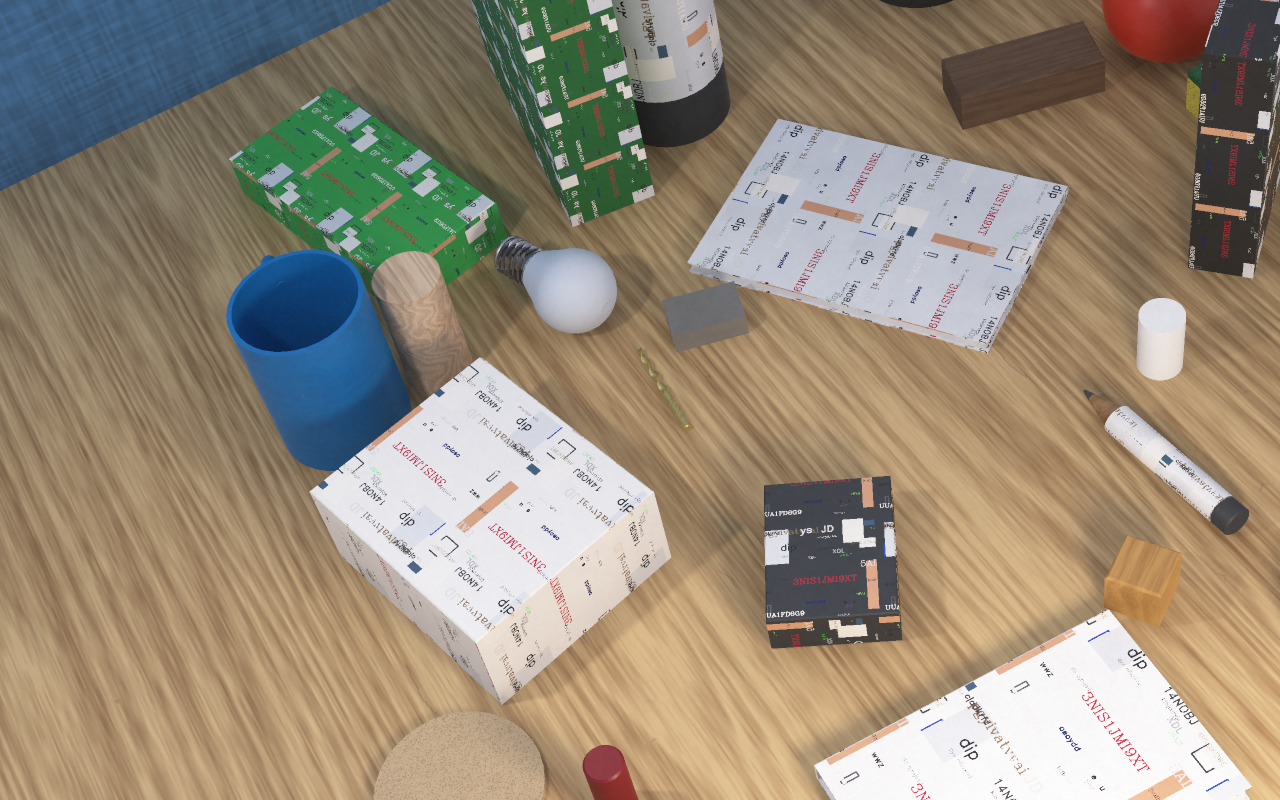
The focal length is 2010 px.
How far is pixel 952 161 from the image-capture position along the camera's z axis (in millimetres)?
1258

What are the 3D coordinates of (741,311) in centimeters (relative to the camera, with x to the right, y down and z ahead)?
(6.1, -5.3, 119.9)

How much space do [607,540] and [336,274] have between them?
242mm

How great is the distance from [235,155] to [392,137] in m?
0.11

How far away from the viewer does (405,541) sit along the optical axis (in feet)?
3.52

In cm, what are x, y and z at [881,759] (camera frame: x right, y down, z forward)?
(12.0, 17.9, 100.1)

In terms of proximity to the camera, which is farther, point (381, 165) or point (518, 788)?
point (381, 165)

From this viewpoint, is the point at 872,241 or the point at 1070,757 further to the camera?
the point at 872,241

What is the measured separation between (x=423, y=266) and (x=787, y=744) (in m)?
0.35

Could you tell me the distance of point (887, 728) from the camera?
101.1 centimetres

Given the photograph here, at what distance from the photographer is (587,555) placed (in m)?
1.05

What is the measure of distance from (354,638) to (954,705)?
33.4cm

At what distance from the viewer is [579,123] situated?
1.23 meters

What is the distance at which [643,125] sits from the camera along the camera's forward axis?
4.303ft

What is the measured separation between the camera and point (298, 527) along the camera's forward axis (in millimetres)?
1171

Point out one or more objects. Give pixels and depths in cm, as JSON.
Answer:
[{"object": "box", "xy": [493, 526], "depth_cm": 106.8}, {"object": "mug", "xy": [328, 375], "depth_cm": 113.0}]

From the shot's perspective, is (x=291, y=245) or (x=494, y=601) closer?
(x=494, y=601)

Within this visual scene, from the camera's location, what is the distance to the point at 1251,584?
3.425 feet
